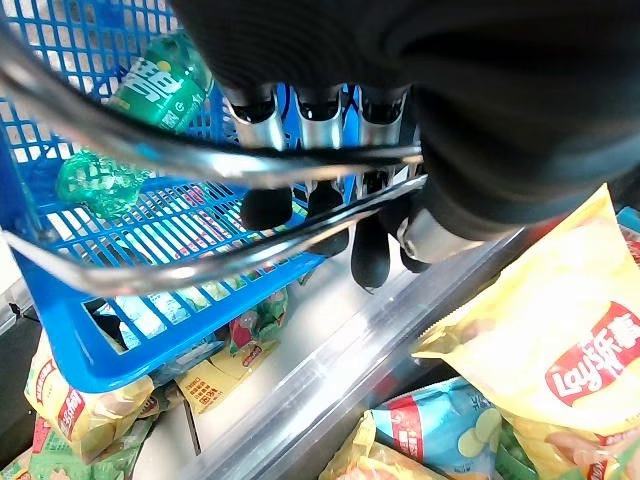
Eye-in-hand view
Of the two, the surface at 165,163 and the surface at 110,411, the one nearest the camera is the surface at 165,163.
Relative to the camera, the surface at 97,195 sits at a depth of 279 mm.
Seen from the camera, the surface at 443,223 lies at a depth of 86 mm.
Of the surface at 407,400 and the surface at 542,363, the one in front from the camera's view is the surface at 542,363.
